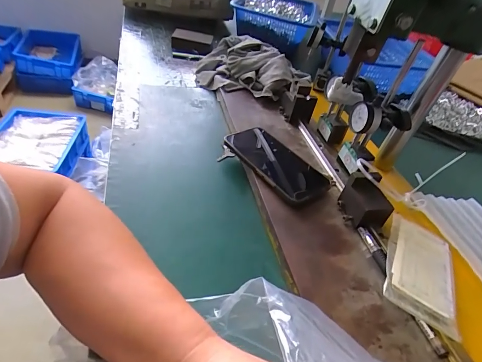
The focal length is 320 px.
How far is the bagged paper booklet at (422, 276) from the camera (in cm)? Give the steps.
Edges: (394, 213), (460, 341)
True size ≈ 15.7 cm
Apparent size = √((460 − 394)² + (341 − 213)²) = 144 px
Distance = focal length × true size / apparent size = 320 × 15.7 / 144 = 34.9 cm
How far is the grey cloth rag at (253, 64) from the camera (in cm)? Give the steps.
Edges: (197, 63), (311, 80)
True size ≈ 23.8 cm
Apparent size = √((311 − 197)² + (80 − 63)²) = 115 px
Distance = focal length × true size / apparent size = 320 × 23.8 / 115 = 66.2 cm
